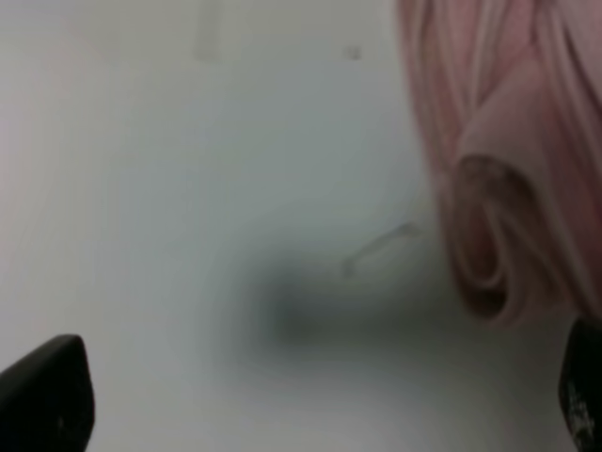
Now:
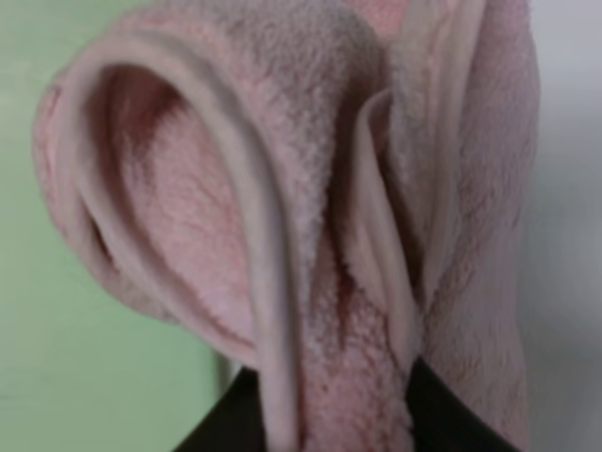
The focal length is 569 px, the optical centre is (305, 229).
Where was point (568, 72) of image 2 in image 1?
out of view
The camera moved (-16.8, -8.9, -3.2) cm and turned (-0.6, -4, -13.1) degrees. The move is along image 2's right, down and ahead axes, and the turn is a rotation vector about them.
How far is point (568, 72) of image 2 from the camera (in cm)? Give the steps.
In image 1: out of view, so can't triangulate
Depth by eye ≈ 23.4 cm
